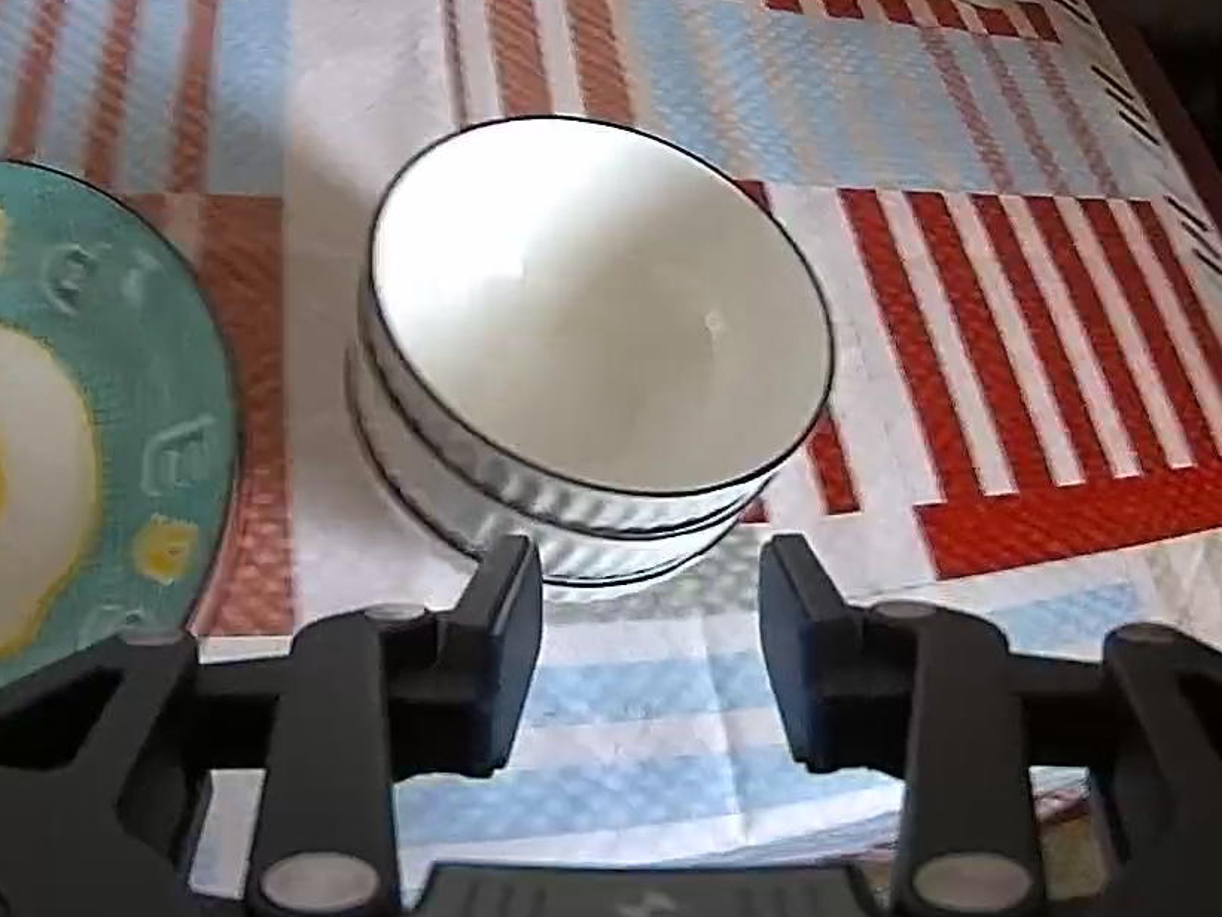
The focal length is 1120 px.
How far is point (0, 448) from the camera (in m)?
0.28
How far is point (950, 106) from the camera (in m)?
0.51
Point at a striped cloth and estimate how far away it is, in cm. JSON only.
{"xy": [1069, 414], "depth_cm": 41.7}
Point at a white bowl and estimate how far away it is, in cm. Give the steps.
Position in the image: (590, 320)
Edge pixels: (393, 183), (782, 461)
Span in pixels = √((782 - 393)² + (461 - 183)²) = 478 px
Actual span ≈ 11.6 cm
Depth = focal length × actual span / span in pixels = 1120 × 11.6 / 478 = 27.2 cm
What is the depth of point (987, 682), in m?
0.09
